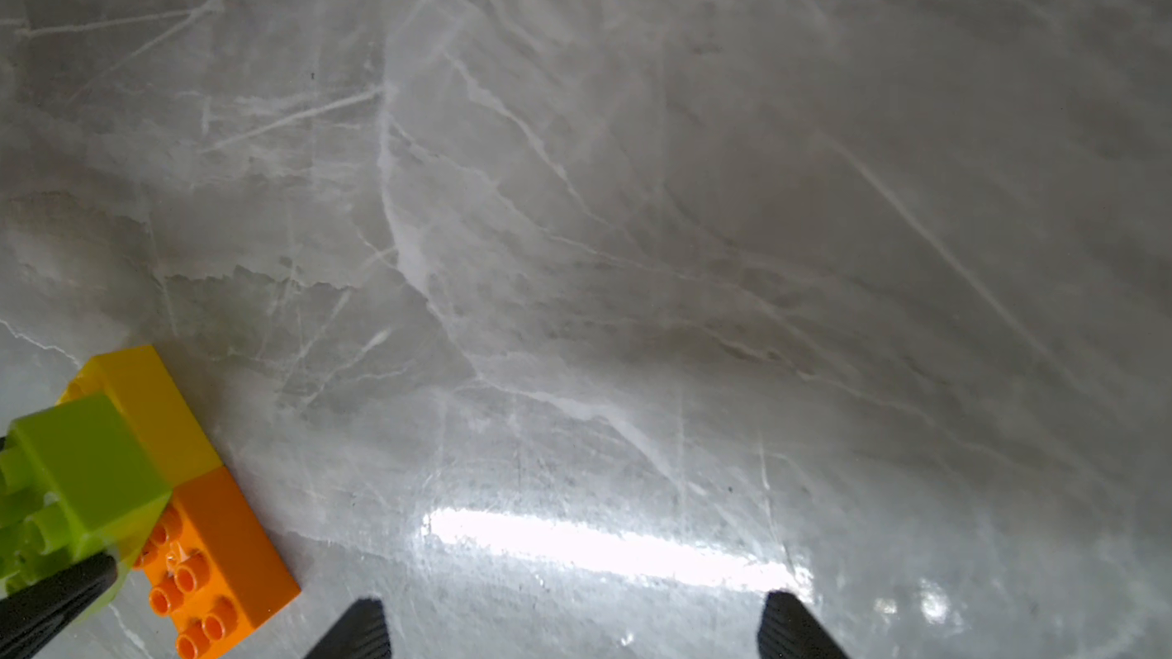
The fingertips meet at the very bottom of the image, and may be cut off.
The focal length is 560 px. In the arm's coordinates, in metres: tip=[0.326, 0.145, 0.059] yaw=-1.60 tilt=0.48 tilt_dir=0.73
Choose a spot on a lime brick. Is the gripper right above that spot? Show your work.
Lime brick: at (73, 483)
Going straight down, the gripper lands at: (629, 501)
Offset right in the picture ~ -0.121 m
Offset up in the picture ~ 0.008 m
Picture right, in the arm's axes = (cos(yaw), sin(yaw)) = (cos(-1.60), sin(-1.60)) = (-0.029, -1.000)
Picture up, in the arm's axes = (-sin(yaw), cos(yaw)) = (1.000, -0.029)
Move = offset right * picture right + offset up * picture up = -0.121 * (-0.029, -1.000) + 0.008 * (1.000, -0.029) = (0.012, 0.121) m
Goal = tip + move = (0.326, 0.145) + (0.012, 0.121) = (0.338, 0.266) m
Length of the move = sqrt(0.012**2 + 0.121**2) = 0.122 m
Lined up (within 0.02 m)? 0.122 >= 0.02, so no
